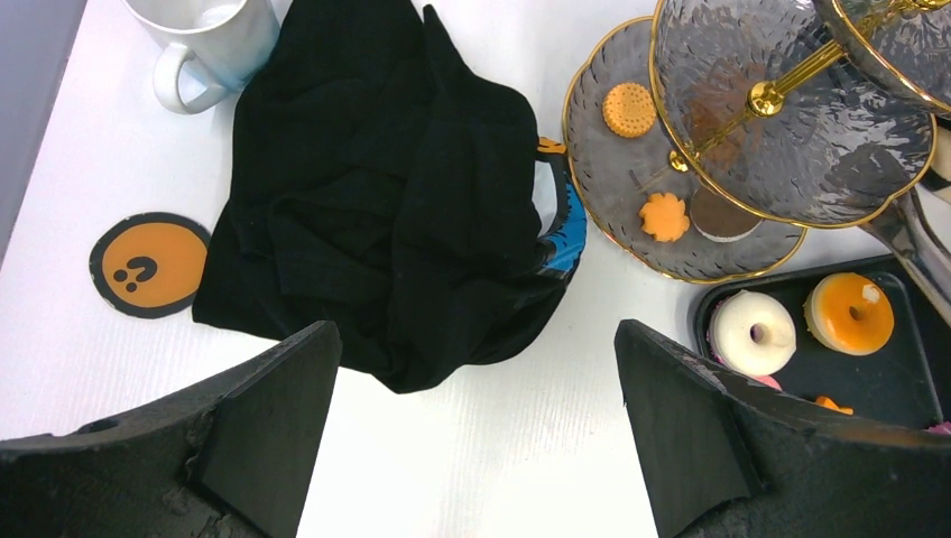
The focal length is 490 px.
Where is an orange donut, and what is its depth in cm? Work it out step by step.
Location: (850, 318)
Edge pixels: (818, 284), (881, 347)
Size in pixels = sqrt((881 - 818)^2 + (347 - 284)^2) = 89 px
True size ≈ 7.0 cm
Distance from the camera = focal length * true size / size in pixels = 490 * 7.0 / 89 = 38.5 cm
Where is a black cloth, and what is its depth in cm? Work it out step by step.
Location: (375, 238)
Edge pixels: (342, 364), (453, 48)
Size in pixels = sqrt((453 - 342)^2 + (364 - 48)^2) = 335 px
True size ≈ 25.4 cm
Distance from the camera = focal length * true size / size in pixels = 490 * 25.4 / 335 = 37.2 cm
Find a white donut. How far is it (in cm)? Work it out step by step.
Location: (750, 322)
Edge pixels: (713, 314), (792, 353)
Size in pixels = sqrt((792 - 713)^2 + (353 - 314)^2) = 88 px
True size ≈ 7.0 cm
Distance from the camera = focal length * true size / size in pixels = 490 * 7.0 / 88 = 39.0 cm
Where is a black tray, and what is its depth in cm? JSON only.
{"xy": [889, 383], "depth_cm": 43.0}
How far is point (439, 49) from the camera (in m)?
0.374
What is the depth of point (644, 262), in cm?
38.4
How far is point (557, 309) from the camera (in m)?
0.405
